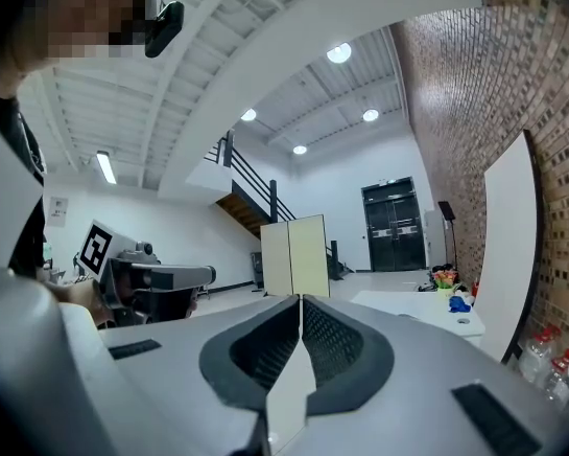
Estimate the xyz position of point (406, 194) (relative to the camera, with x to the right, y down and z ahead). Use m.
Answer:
(4.265, -1.168, 4.493)

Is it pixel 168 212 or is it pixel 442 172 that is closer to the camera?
pixel 442 172

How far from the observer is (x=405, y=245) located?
4.495 meters

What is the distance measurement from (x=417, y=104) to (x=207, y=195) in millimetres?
5743

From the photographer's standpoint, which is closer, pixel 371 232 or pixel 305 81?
pixel 305 81

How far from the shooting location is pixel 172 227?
366.7 cm

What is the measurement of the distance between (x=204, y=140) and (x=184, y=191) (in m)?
1.948

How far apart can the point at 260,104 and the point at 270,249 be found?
4852 millimetres

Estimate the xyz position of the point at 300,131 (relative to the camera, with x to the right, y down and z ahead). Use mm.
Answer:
(596, -4084, 5959)

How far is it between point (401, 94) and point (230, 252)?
7446 mm

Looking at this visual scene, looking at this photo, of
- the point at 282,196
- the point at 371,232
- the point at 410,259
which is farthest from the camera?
the point at 282,196

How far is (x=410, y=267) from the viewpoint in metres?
4.300

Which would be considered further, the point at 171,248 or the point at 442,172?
the point at 171,248

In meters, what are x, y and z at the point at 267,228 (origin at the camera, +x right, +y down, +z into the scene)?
(-0.425, 0.014, 3.985)

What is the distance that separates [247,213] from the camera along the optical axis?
188.39 inches

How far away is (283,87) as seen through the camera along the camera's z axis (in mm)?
3900

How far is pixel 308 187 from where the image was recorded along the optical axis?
7087mm

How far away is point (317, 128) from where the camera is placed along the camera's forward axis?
18.897 ft

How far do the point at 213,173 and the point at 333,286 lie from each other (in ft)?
13.769

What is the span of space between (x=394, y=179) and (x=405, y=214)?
1.367m

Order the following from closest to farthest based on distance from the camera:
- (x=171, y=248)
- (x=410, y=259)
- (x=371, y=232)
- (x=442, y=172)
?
(x=442, y=172) → (x=171, y=248) → (x=410, y=259) → (x=371, y=232)

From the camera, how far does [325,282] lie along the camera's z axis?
9.821ft

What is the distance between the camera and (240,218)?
16.617ft
